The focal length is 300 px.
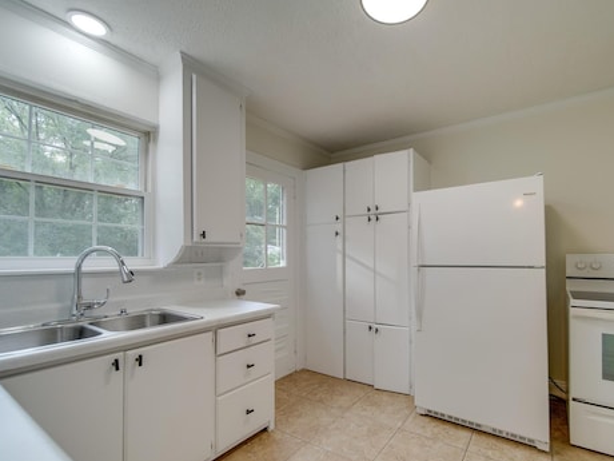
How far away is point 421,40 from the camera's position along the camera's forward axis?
1.70 metres

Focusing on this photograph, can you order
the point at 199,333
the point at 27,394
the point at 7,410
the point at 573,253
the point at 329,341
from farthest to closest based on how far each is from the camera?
the point at 329,341 → the point at 573,253 → the point at 199,333 → the point at 27,394 → the point at 7,410

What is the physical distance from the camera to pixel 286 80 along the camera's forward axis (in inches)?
87.6

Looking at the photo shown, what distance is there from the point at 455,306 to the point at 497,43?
5.34 feet

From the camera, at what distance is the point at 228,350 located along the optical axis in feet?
5.91

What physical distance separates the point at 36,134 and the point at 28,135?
0.12 feet

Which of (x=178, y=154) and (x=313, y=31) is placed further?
(x=178, y=154)

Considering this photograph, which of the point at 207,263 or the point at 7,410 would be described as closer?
the point at 7,410

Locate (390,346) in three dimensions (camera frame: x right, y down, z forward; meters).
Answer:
(0.76, 1.03, 2.48)

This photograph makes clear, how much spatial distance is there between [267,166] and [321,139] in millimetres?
717

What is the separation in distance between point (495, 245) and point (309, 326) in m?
1.99

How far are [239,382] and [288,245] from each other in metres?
1.46

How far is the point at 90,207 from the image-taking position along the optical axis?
6.55 feet

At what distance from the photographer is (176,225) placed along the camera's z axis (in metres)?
2.03

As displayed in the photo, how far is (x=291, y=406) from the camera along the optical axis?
2.30 m

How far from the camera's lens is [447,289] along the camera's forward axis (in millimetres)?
1954

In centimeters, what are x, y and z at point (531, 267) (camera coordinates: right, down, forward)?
(139, 23, 163)

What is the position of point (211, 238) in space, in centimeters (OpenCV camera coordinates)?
(-59, 7, 207)

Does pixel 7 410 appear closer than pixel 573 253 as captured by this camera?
Yes

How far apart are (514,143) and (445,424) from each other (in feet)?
7.66

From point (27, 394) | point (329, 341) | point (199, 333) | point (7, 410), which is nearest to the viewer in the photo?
point (7, 410)

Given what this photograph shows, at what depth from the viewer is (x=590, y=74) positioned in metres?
1.84

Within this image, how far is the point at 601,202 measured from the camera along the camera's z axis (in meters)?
1.97
